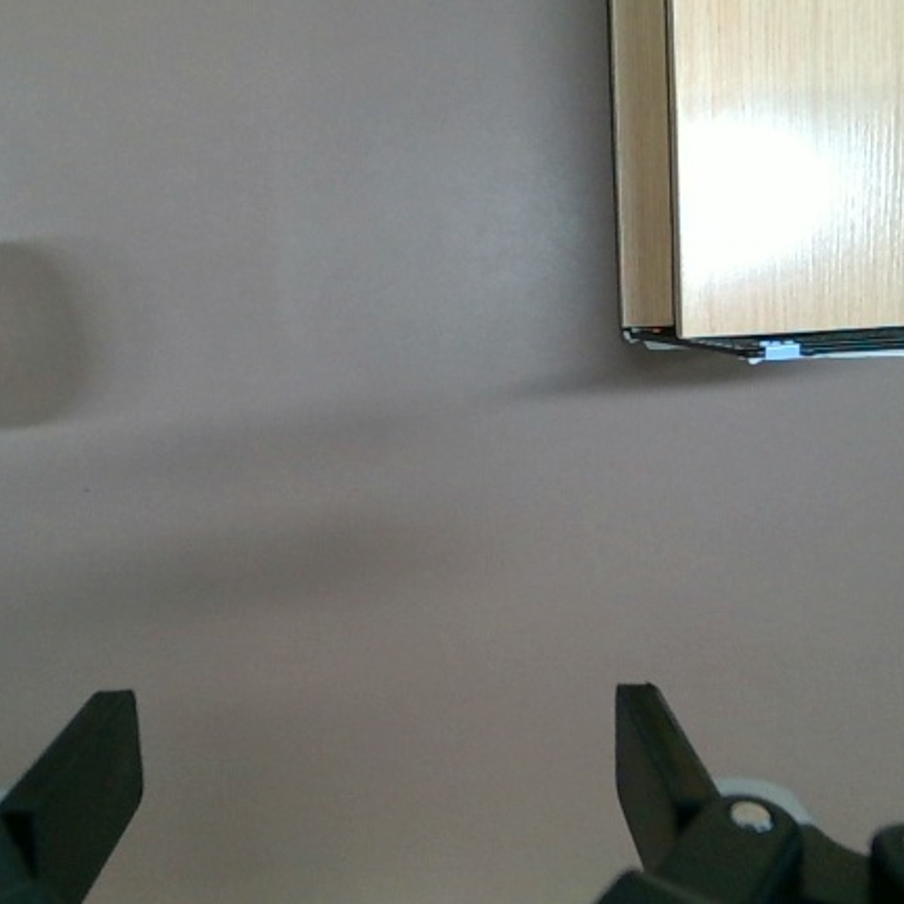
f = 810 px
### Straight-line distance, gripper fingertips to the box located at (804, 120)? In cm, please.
It measures 41.7 cm.

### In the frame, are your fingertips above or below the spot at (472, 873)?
In the frame, the fingertips are above the spot at (472, 873).

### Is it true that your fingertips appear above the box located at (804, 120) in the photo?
No.

